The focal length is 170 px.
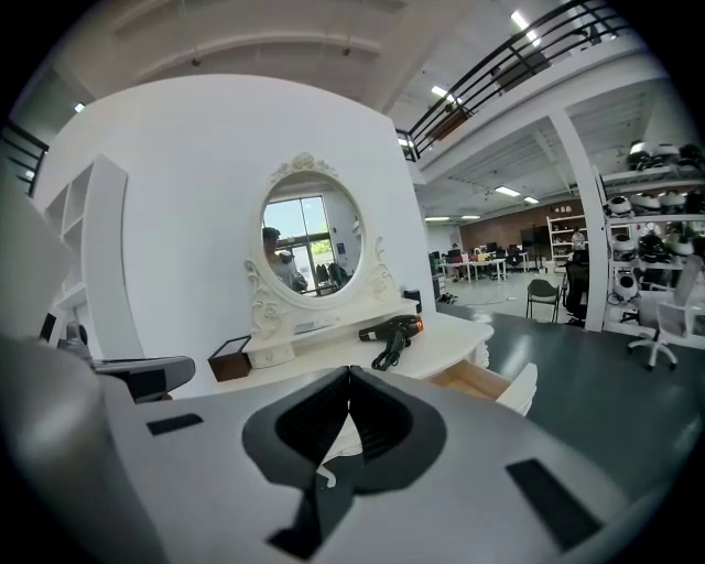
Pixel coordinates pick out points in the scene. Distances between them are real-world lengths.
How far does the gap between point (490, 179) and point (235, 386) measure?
4928 mm

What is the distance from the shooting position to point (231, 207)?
57.8 centimetres

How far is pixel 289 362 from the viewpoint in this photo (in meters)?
0.56

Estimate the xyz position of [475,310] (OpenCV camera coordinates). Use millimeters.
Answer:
(2294, 430, 2652)

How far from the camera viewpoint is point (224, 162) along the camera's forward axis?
1.762 feet

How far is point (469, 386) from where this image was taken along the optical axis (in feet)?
1.39

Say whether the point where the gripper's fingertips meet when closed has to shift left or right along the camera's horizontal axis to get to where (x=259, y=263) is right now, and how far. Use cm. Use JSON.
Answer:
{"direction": "left", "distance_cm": 36.3}

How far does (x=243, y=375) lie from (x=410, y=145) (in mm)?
4148

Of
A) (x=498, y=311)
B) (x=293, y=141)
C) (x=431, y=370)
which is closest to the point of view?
(x=431, y=370)

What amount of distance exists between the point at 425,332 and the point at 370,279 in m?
0.34

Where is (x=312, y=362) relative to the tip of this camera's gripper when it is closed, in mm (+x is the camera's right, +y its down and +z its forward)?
(-129, 213, 438)

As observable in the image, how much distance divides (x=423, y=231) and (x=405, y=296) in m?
0.43

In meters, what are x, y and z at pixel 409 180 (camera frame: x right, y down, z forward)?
(0.353, -0.651, 0.883)

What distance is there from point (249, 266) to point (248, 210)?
0.24 m

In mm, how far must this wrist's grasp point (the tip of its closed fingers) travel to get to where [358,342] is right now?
563

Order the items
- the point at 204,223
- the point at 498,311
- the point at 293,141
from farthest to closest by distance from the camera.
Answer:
the point at 498,311 → the point at 293,141 → the point at 204,223

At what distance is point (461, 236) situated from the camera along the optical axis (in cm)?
491.7

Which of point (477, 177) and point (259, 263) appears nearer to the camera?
point (259, 263)

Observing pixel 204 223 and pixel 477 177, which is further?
pixel 477 177

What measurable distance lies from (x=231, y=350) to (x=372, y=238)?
74.6 cm

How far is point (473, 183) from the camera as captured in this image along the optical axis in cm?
288.8

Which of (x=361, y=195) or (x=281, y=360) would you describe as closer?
(x=281, y=360)

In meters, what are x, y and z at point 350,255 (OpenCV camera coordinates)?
(-0.002, -0.152, 0.785)

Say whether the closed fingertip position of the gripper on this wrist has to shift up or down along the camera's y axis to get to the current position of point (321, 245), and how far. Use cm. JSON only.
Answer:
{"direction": "up", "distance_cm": 24.5}

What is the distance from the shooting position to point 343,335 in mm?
697

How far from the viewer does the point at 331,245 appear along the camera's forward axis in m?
0.76

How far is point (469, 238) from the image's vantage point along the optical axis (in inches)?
184.76
